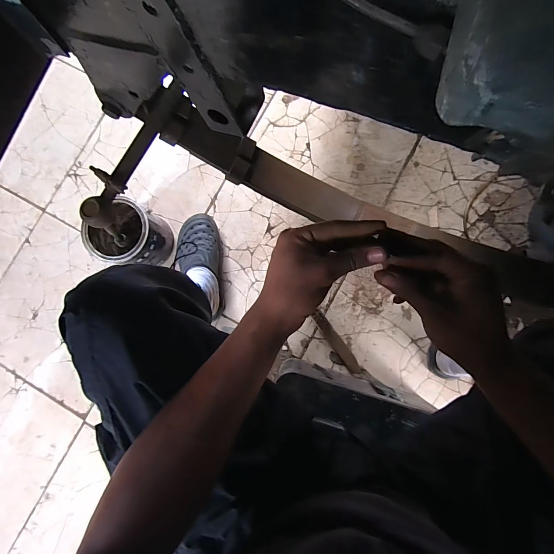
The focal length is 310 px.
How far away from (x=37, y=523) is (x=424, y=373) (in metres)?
0.997

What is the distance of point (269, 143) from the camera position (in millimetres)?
856

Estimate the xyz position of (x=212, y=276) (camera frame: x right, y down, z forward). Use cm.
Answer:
(-15.4, -0.2, 74.3)

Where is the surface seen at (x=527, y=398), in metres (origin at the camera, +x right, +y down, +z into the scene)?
(0.224, 0.109, 0.280)

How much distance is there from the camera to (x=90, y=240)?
716 mm

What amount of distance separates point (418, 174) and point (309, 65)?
683 millimetres

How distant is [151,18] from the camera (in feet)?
0.798

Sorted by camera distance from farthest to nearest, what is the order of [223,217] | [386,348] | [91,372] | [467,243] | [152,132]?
[223,217], [386,348], [467,243], [152,132], [91,372]

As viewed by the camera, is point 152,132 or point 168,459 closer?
point 168,459

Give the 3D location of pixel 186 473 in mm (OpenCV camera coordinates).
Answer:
(-79, 172, 274)

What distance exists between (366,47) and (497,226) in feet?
2.552

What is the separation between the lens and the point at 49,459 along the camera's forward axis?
0.780m

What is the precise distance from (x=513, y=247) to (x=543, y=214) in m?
0.094

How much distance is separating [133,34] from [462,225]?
0.795 meters

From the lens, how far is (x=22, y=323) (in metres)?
0.831

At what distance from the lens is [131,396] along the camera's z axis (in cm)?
29.5

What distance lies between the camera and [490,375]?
11.06 inches

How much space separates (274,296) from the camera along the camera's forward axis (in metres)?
0.287

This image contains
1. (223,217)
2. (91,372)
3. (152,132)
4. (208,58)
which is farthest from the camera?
(223,217)

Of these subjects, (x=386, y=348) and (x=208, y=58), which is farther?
(x=386, y=348)

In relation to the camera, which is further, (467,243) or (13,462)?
(13,462)

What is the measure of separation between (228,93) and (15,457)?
3.346 feet

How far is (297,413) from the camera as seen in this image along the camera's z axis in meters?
0.424
